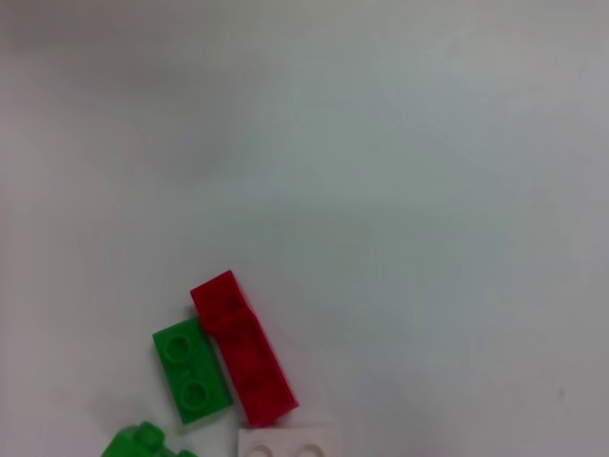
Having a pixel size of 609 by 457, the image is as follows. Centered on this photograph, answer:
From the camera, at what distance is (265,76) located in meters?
0.205

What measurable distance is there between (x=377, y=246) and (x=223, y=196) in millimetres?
55

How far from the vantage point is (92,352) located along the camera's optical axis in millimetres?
194

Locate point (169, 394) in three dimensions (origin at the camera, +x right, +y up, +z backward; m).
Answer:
(-0.042, -0.053, -0.190)

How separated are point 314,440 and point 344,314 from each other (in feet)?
0.132

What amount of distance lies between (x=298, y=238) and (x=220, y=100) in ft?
0.185

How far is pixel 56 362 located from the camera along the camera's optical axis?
194mm

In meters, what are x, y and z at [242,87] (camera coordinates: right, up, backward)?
(-0.020, 0.051, -0.205)

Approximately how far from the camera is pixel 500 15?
205 mm

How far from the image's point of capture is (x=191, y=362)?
0.596ft

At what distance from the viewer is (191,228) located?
198 mm

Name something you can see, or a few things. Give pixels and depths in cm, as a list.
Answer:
- dark red block [243, 362]: 18.2 cm
- green block [191, 372]: 18.1 cm

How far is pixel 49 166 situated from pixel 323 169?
0.095 metres

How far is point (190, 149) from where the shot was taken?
0.665 feet

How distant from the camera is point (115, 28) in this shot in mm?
210
